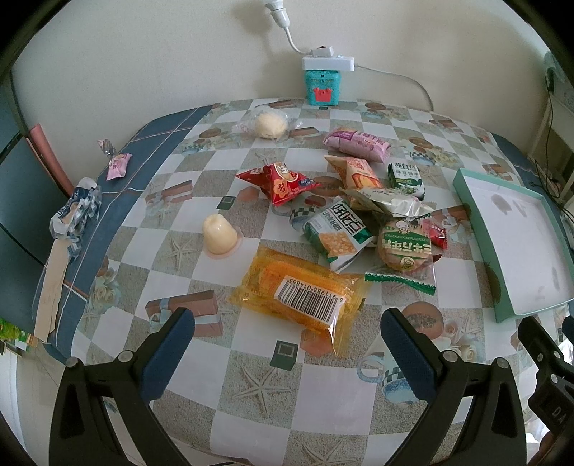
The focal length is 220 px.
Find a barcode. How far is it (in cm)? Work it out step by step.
Pixel: (315, 301)
Edges: (280, 286), (337, 311)
Apparent span = √((337 - 280)² + (311 - 286)²) = 62 px
Real span ≈ 4.8 cm
Depth = focal length × real span / apparent span = 220 × 4.8 / 62 = 17.0 cm
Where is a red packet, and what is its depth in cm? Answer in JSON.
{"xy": [280, 183], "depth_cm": 23.3}
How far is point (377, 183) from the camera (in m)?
0.245
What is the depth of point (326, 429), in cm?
13.4
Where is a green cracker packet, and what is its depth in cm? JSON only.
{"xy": [335, 232], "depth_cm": 21.2}
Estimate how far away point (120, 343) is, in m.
0.188
